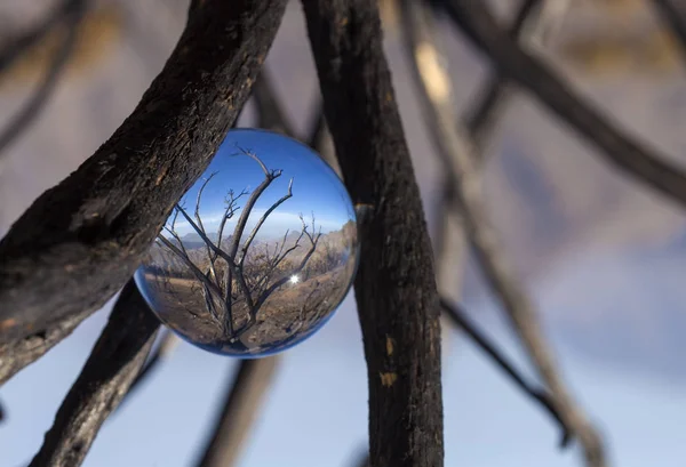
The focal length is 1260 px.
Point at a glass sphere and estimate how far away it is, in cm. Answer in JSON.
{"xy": [254, 248], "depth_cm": 43.5}
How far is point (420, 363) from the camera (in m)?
0.473
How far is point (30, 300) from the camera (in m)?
0.352
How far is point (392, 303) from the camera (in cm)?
48.5
